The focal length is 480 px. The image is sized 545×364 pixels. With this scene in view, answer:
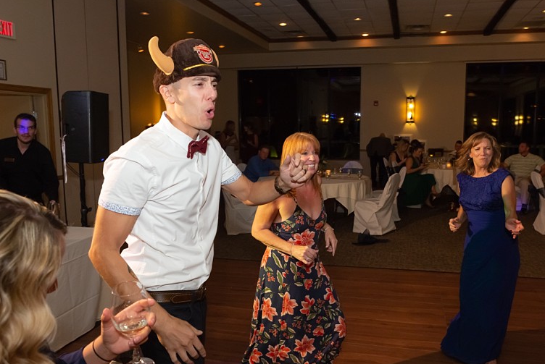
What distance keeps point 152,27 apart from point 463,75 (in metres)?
8.26

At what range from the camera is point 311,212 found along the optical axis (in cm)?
277

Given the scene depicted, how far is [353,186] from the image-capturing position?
7.33 m

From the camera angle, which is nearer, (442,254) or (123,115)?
(442,254)

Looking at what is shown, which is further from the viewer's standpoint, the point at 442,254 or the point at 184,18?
the point at 184,18

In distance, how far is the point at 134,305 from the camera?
52.6 inches

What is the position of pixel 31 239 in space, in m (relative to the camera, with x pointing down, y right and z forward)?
(0.12, -0.50, 1.02)

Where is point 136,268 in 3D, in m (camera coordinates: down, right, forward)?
(0.31, -0.48, 1.71)

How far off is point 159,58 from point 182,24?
28.8 feet

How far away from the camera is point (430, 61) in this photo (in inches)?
512

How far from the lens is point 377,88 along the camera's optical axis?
538 inches

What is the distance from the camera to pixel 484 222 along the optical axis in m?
3.19

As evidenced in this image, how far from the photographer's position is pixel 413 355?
3.34 metres

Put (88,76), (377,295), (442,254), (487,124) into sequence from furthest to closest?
(487,124) → (88,76) → (442,254) → (377,295)

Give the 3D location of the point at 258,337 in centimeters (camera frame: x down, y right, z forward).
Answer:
(89, -8, 273)

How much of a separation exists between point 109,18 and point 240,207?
3529 mm

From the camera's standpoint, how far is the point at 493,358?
3.16 metres

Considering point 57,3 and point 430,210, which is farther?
point 430,210

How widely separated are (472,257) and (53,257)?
287cm

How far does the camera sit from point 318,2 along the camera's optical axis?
29.7 feet

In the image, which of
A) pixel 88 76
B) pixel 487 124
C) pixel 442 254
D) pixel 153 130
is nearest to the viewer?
pixel 153 130

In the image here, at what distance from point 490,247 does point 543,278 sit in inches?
90.3

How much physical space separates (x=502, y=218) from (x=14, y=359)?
3.02 meters
